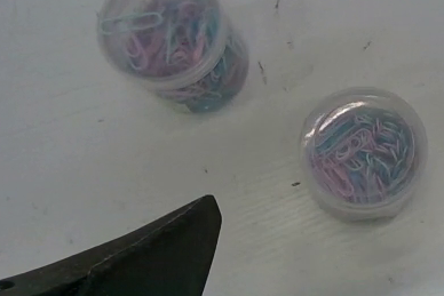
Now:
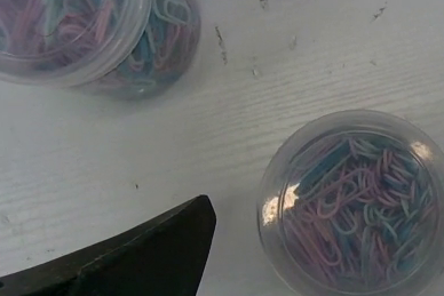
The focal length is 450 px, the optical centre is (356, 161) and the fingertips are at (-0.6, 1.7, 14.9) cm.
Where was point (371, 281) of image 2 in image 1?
[373, 201]
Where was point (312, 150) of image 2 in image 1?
[329, 120]
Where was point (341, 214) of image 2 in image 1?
[351, 161]
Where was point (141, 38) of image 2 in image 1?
[220, 59]
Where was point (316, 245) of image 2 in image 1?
[336, 181]
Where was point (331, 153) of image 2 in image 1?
[342, 125]
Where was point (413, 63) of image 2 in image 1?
[393, 76]
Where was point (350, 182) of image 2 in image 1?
[356, 138]
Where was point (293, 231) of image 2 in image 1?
[320, 173]
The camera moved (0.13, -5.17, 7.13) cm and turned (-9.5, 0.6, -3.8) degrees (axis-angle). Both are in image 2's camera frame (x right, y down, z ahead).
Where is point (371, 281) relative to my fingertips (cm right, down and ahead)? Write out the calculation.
In image 1: (373, 201)
Lens distortion: small
With the camera's turn undone = (373, 201) rotated by (9.5, -0.6, 3.8) degrees = (368, 127)
Disparity in y = 127 - 281 = -154 px
Pixels from centre = 127 - 161 = -34 px
Depth = (focal length × move down - pixels from centre × move ahead) / disparity = (450 × (-5.17) - (-34) × 7.13) / (-154) = (-2326.5 - (-242.42)) / (-154) = -2084.08 / (-154) = 13.5 cm
Right of the camera = (x - centre x) × depth / focal length = (371 - 356) × 13.5 / 450 = 0.5 cm
Down from the camera = (y - centre y) × depth / focal length = (281 - 161) × 13.5 / 450 = 3.6 cm
From the fingertips = (right, down, depth) - fingertips = (0.5, 3.6, 13.5) - (-0.6, 1.7, 14.9) = (1.1, 1.9, -1.4) cm
Is that point where the fingertips would close? yes
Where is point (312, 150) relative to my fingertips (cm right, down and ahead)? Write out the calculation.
In image 1: (329, 120)
Lens distortion: small
With the camera's turn undone = (329, 120) rotated by (9.5, -0.6, 3.8) degrees = (329, 41)
Disparity in y = 41 - 150 = -109 px
Pixels from centre = 41 - 161 = -120 px
Depth = (focal length × move down - pixels from centre × move ahead) / disparity = (450 × (-5.17) - (-120) × 7.13) / (-109) = (-2326.5 - (-855.6)) / (-109) = -1470.9 / (-109) = 13.5 cm
Right of the camera = (x - centre x) × depth / focal length = (312 - 356) × 13.5 / 450 = -1.3 cm
Down from the camera = (y - centre y) × depth / focal length = (150 - 161) × 13.5 / 450 = -0.3 cm
From the fingertips = (right, down, depth) - fingertips = (-1.3, -0.3, 13.5) - (-0.6, 1.7, 14.9) = (-0.7, -2.0, -1.4) cm
Is that point where the fingertips would close? no
